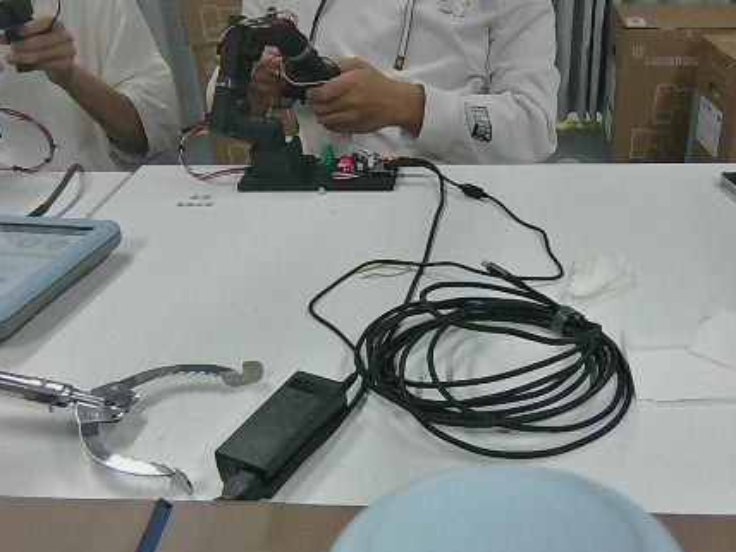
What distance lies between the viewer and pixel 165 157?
1490mm

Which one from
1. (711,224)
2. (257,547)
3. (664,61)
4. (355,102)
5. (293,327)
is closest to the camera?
(257,547)

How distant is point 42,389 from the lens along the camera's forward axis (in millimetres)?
645

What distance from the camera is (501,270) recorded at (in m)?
0.80

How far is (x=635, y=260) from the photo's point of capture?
0.81 metres

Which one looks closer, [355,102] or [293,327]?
[293,327]

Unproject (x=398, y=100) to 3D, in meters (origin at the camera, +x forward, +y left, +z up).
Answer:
(1.208, -0.046, 0.259)

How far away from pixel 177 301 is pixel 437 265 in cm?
26.2

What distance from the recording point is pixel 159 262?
88.4 cm

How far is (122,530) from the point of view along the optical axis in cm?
44.3

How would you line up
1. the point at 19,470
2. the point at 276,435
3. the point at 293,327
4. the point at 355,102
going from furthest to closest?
the point at 355,102 > the point at 293,327 > the point at 19,470 > the point at 276,435

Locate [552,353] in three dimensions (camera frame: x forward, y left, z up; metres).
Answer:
(0.673, -0.158, -0.066)

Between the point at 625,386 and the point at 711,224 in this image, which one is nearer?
the point at 625,386

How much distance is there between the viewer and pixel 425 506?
0.13 metres

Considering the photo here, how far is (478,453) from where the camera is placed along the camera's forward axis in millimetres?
574

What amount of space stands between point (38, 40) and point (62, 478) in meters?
0.81

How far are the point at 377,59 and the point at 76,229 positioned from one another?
1.955ft

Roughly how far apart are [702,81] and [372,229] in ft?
6.66

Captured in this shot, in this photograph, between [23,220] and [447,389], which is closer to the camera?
[447,389]

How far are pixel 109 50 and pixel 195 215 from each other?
0.65 m

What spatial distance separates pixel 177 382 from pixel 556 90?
2.868ft

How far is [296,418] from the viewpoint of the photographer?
588mm

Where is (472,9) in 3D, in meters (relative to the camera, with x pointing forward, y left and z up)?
(1.284, -0.165, 0.420)
